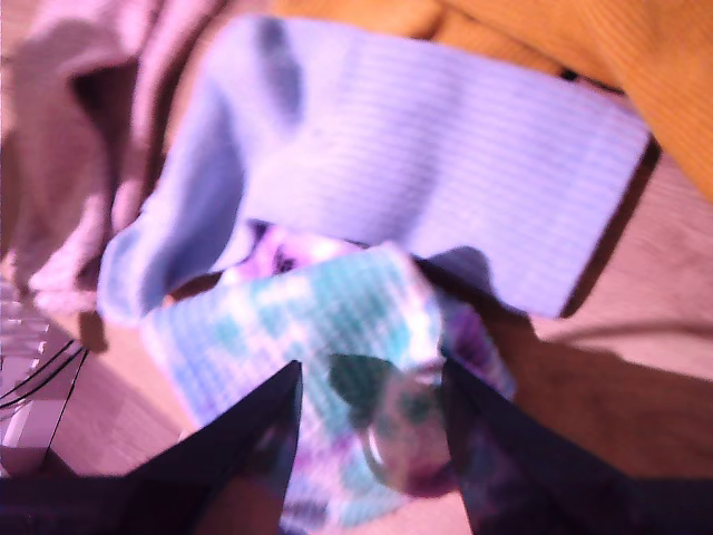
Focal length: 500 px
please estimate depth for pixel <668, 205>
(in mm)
Pixel <668, 205> sits about 157 millimetres away.
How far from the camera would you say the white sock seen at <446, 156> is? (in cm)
Its depth is about 16 centimetres.
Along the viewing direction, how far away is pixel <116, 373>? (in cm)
25 centimetres from the camera.
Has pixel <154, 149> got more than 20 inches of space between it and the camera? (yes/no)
no
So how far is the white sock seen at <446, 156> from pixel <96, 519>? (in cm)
roughly 14 centimetres
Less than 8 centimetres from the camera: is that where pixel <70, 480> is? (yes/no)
yes
